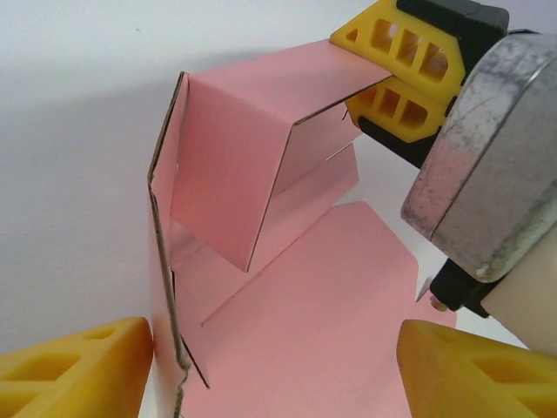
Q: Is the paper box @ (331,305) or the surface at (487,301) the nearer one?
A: the surface at (487,301)
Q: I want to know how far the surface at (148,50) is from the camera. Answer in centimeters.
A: 27.1 cm
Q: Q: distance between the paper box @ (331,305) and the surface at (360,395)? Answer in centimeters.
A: 5.1 cm
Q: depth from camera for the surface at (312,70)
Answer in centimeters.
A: 12.3 cm
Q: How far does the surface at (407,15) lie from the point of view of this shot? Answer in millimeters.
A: 122 mm
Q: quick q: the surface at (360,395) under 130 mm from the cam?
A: no
